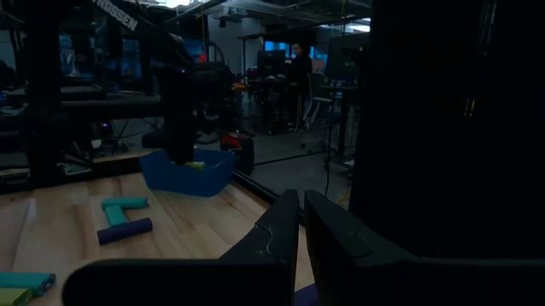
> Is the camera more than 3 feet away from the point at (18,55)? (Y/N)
N
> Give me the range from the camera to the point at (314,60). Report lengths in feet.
15.4 feet
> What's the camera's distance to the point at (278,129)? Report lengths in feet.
16.6 feet
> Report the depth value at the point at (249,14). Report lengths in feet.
17.2 feet
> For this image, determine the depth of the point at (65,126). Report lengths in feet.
2.0 feet
